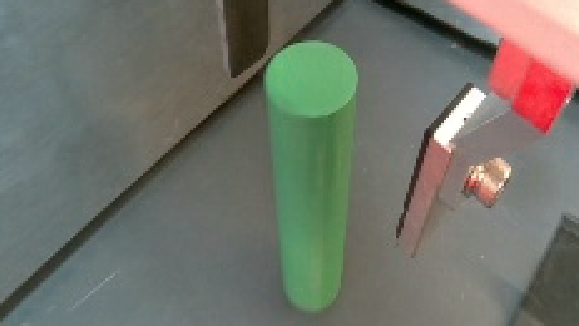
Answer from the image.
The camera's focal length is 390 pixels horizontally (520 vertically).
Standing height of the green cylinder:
10.0 centimeters
